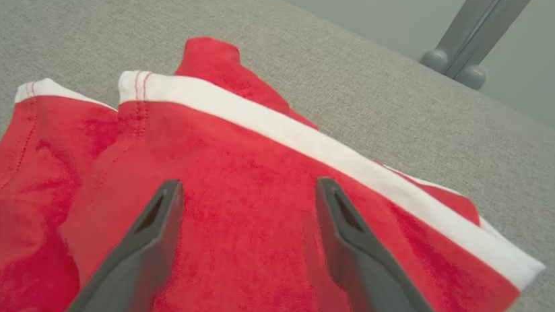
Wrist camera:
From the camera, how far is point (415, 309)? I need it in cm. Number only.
6.5
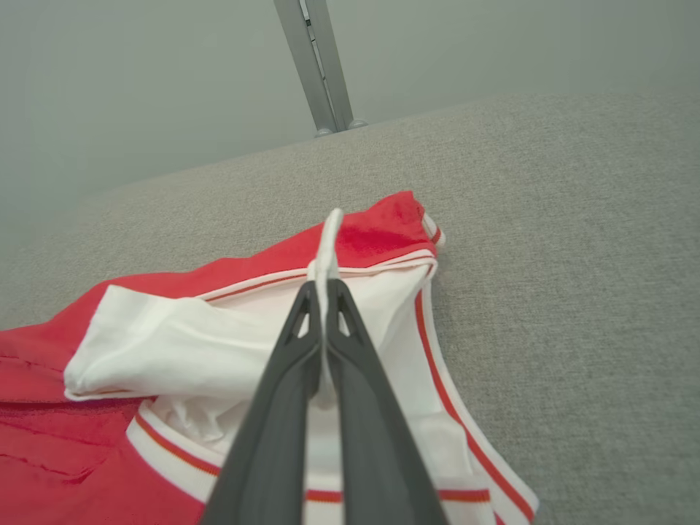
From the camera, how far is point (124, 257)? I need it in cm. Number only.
27.9
